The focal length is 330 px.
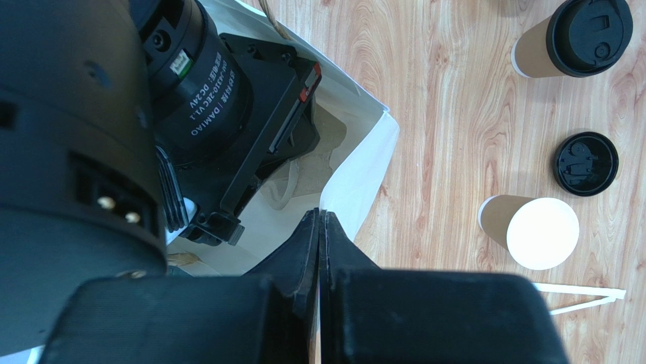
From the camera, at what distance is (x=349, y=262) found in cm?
8.7

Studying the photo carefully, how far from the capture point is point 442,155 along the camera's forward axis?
1.506ft

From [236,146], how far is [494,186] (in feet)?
1.432

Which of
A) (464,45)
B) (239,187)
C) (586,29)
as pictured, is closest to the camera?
(239,187)

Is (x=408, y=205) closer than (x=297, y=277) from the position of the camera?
No

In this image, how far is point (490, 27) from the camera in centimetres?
43.9

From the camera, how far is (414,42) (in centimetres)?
43.6

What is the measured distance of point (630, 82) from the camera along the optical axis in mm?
461

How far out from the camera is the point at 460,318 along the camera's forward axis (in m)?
0.031

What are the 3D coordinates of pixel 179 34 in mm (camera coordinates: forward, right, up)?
(108, -46, 49)

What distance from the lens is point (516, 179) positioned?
18.50 inches

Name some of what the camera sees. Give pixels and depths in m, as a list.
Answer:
- loose black lid (585, 163): 0.468 m

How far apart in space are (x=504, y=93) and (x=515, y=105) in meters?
0.024

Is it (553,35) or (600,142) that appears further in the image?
(600,142)

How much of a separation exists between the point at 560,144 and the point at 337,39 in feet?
1.122

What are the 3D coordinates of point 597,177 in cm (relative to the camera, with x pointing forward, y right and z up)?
(46.0, 39.8, 0.4)

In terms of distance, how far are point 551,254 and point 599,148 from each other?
190 millimetres

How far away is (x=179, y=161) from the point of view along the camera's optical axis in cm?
14.2
